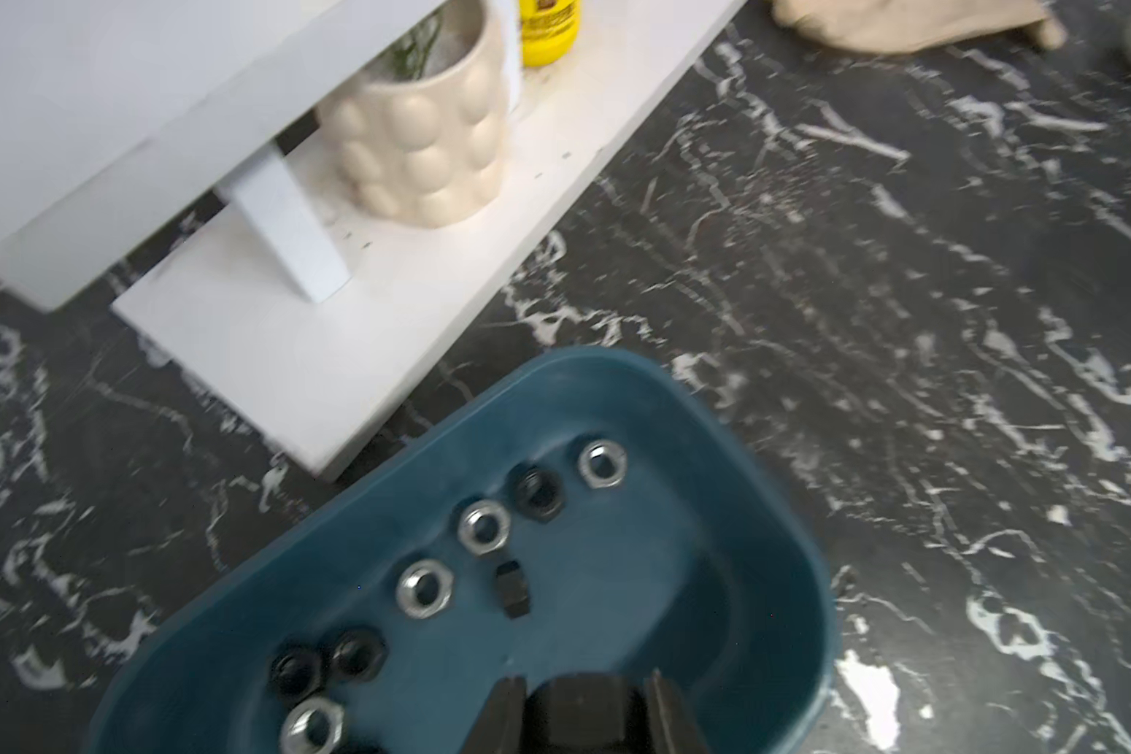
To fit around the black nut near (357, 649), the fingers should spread 1 inch.
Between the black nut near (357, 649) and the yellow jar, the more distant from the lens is the yellow jar.
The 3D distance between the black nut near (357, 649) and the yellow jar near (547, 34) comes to 14 inches.
